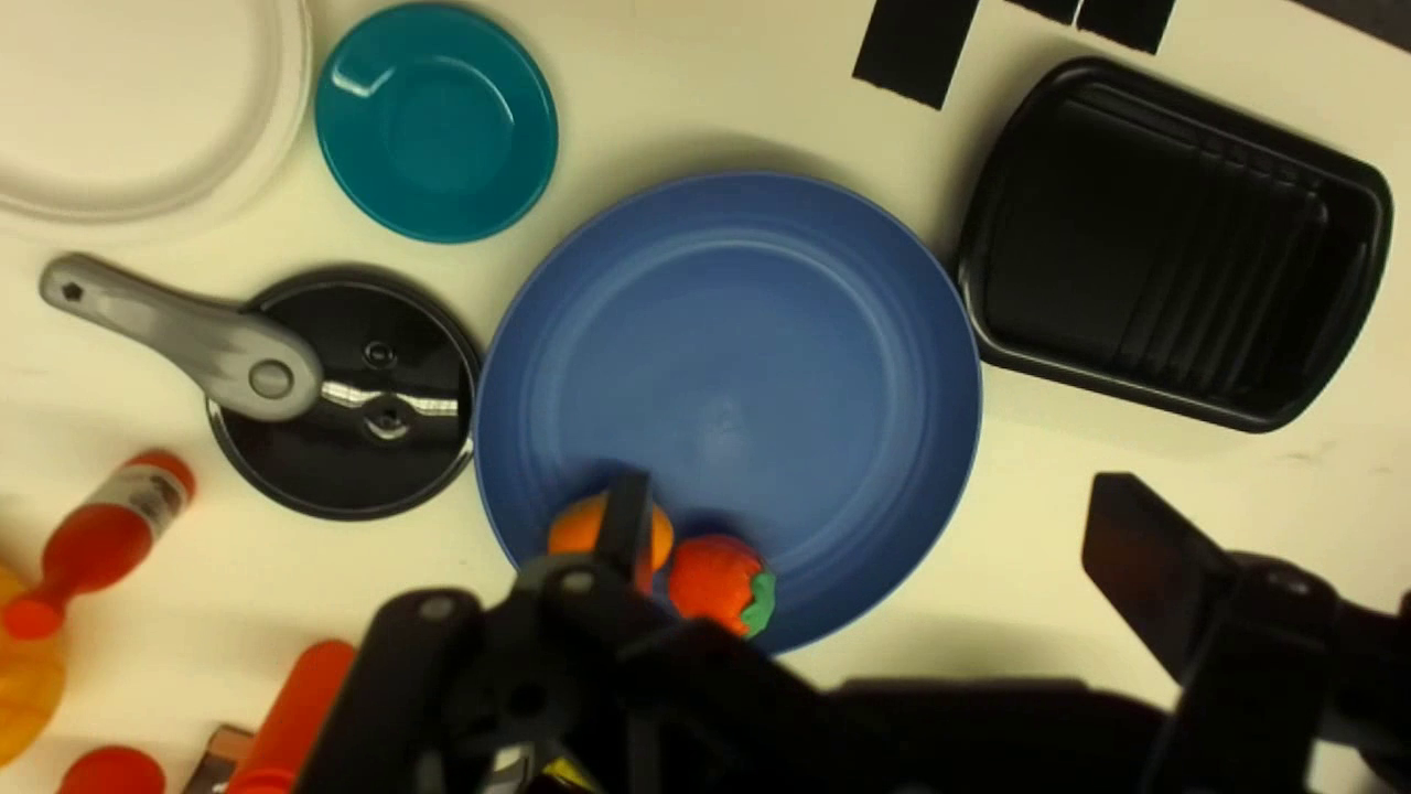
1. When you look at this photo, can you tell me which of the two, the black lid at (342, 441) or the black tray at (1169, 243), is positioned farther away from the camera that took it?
The black tray
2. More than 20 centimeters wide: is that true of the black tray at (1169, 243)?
No
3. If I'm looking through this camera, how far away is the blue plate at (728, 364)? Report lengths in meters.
0.411 meters
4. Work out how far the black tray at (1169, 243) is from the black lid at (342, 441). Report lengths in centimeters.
44.2 centimeters
